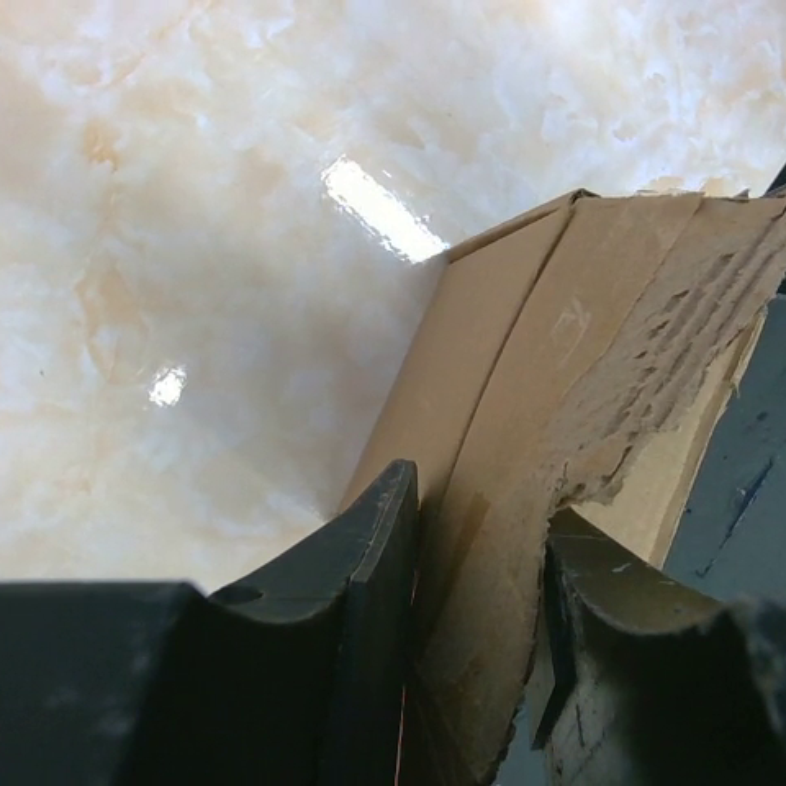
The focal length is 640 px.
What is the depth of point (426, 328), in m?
0.23
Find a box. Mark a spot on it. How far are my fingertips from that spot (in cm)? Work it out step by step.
Where the fingertips would meet: at (462, 476), depth ~ 14.9 cm
Box: at (575, 361), depth ~ 11.7 cm
Forward = object depth - fingertip depth = 11.7 - 14.9 = -3.2 cm
Right of the fingertips ~ 2.0 cm
Down from the fingertips ~ -2.5 cm
Distance = sqrt(forward**2 + right**2 + down**2) = sqrt((-3.2)**2 + 2.0**2 + (-2.5)**2) = 4.5 cm
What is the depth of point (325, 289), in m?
0.23
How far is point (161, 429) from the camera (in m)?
0.21
